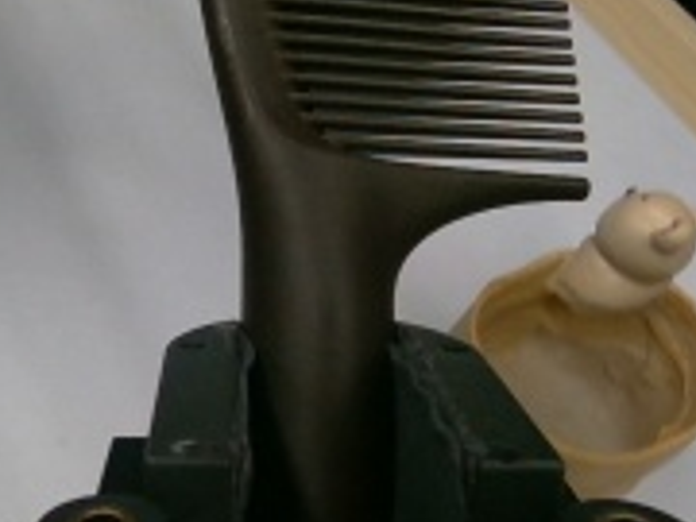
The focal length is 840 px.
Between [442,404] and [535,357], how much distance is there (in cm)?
19.8

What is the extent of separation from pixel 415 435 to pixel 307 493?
1.2 cm

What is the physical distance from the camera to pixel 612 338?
27.3 centimetres

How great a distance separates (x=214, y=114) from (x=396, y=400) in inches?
11.88

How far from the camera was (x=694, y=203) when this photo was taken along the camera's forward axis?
16.00 inches

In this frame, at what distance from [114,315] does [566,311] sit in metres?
0.155

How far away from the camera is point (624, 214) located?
0.247 metres

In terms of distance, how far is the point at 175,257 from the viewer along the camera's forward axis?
1.053ft

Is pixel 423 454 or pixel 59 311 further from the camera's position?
pixel 59 311

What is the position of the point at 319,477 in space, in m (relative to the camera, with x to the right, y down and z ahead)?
(-0.003, 0.021, 0.082)

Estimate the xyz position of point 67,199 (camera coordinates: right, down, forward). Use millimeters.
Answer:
(-111, -25, 325)

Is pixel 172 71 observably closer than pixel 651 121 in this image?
Yes

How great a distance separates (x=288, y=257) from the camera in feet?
0.276

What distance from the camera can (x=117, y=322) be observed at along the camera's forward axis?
29.8 cm

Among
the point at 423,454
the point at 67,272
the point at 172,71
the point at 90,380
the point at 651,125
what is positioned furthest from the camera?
the point at 651,125

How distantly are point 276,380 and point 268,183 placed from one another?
20 mm

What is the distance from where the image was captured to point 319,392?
0.271 feet

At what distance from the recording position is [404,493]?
8.3 cm

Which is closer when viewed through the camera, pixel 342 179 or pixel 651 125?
pixel 342 179

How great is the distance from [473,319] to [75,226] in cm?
16.3

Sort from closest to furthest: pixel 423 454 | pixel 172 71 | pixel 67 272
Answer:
pixel 423 454, pixel 67 272, pixel 172 71

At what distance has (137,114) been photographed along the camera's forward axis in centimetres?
36.0

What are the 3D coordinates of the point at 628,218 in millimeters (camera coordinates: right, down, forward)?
(76, -11, 246)
